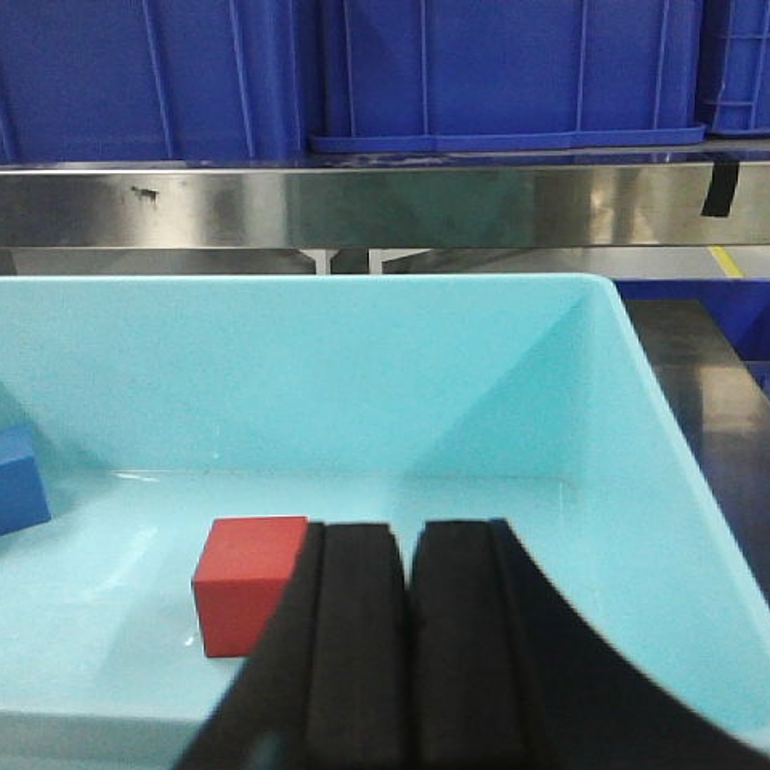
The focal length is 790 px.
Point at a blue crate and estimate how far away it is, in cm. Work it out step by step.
Location: (445, 72)
Edges: (326, 76), (695, 76)
Span in the image = 695 − 326 = 369 px
Actual span ≈ 32.3 cm
Depth = focal length × actual span ÷ span in the image = 790 × 32.3 ÷ 369 = 69.2 cm
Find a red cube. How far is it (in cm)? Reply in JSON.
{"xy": [246, 565], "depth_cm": 27.0}
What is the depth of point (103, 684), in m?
0.271
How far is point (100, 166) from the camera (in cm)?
60.0
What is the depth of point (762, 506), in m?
0.346
